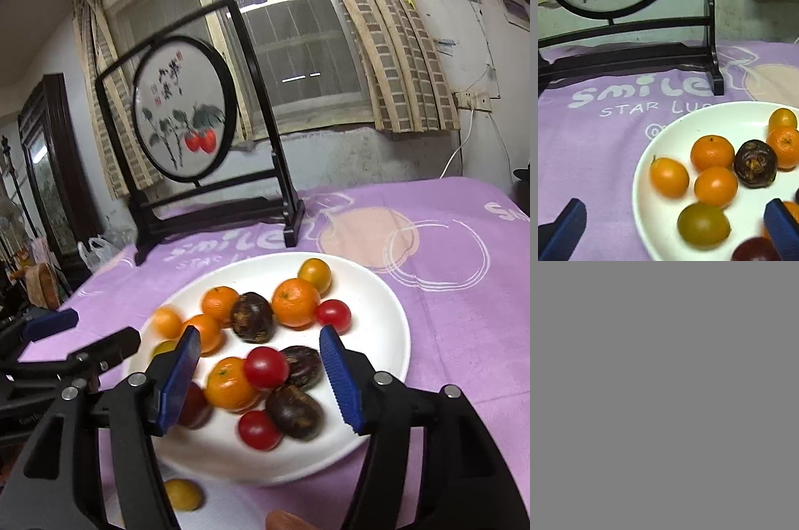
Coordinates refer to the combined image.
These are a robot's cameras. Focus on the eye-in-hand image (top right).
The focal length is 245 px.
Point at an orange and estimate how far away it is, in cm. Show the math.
Location: (669, 177)
Opposite edges: (649, 178), (689, 178)
Apparent size = 689 - 649 = 40 px
Real size: about 3.5 cm
Distance = focal length * real size / apparent size = 245 * 3.5 / 40 = 21.4 cm
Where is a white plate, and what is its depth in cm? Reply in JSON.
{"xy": [659, 199], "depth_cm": 21.9}
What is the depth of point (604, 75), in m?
0.441
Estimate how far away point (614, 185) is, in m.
0.249
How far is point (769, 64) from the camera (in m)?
0.437
